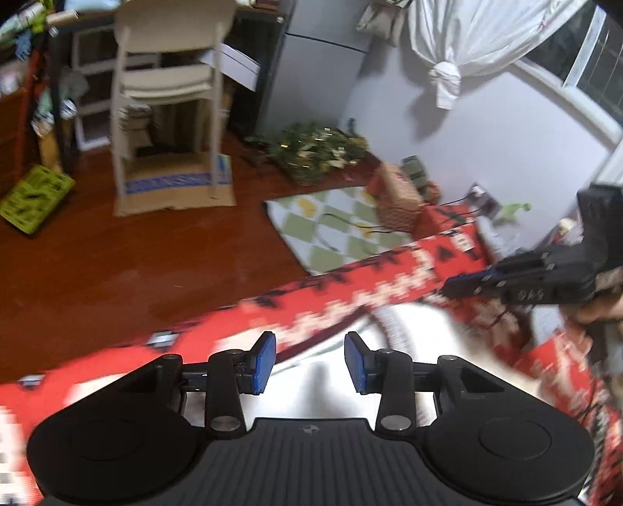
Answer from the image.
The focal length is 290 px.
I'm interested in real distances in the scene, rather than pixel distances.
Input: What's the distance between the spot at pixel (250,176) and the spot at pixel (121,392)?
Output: roughly 125.0 centimeters
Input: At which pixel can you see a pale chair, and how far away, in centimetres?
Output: (171,78), 72.5 centimeters
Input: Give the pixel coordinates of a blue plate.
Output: This photo doesn't show any blue plate.
